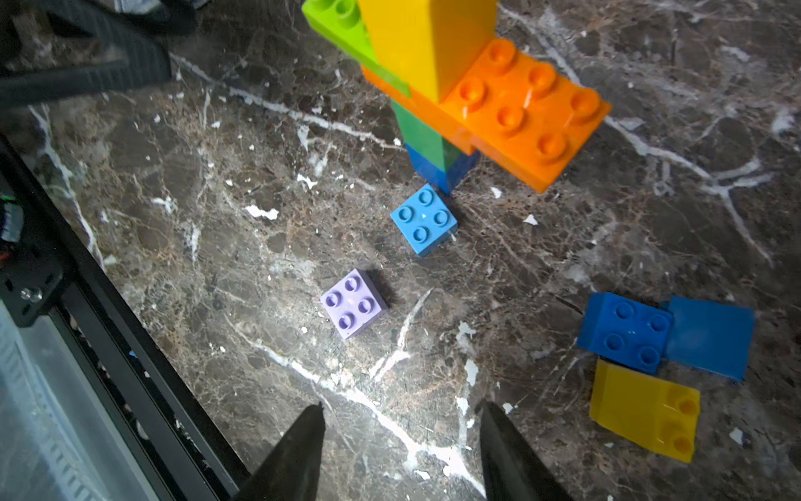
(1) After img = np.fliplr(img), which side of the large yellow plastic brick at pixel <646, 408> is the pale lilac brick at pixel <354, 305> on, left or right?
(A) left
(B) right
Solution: B
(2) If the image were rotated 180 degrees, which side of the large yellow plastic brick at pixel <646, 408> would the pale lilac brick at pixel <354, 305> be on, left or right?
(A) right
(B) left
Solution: A
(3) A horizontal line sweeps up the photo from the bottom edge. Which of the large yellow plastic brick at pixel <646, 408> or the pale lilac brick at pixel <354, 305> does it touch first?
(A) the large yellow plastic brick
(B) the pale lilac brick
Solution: A
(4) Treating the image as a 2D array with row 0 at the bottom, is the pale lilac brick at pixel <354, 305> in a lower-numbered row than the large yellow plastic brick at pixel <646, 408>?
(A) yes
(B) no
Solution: B
